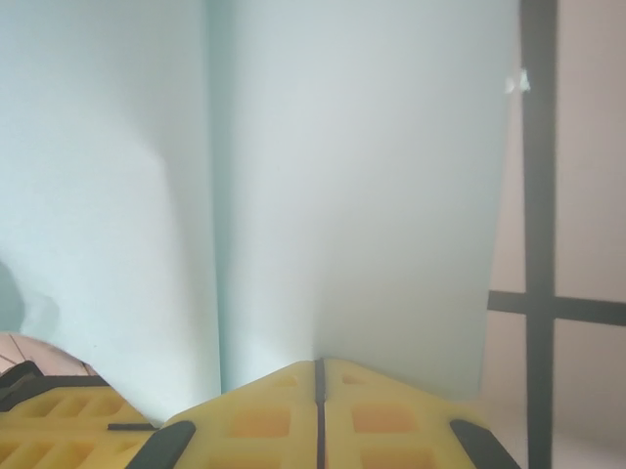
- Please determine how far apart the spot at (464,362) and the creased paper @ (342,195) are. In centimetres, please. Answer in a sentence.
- Between the spot at (464,362) and the creased paper @ (342,195), the distance is 3.8 centimetres.
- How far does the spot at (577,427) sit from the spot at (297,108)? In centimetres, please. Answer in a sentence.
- The distance separating the spot at (297,108) and the spot at (577,427) is roughly 7.2 centimetres.
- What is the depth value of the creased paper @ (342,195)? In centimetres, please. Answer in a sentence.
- The estimated depth of the creased paper @ (342,195) from the camera is 7.0 centimetres.
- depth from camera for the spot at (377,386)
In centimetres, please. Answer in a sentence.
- Relative to the camera, the spot at (377,386) sits at a depth of 7.4 centimetres.
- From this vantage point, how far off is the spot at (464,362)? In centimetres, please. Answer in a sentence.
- From where the picture was taken, the spot at (464,362) is about 7.1 centimetres away.
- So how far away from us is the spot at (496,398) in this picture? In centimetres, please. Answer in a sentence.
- The distance between the lens and the spot at (496,398) is 7.1 centimetres.
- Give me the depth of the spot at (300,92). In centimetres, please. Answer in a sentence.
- The spot at (300,92) sits 6.5 centimetres from the camera.
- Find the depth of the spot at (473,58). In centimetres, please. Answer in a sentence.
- The z-distance from the camera to the spot at (473,58) is 5.0 centimetres.
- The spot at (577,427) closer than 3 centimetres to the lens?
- no
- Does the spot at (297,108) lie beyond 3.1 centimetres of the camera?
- yes
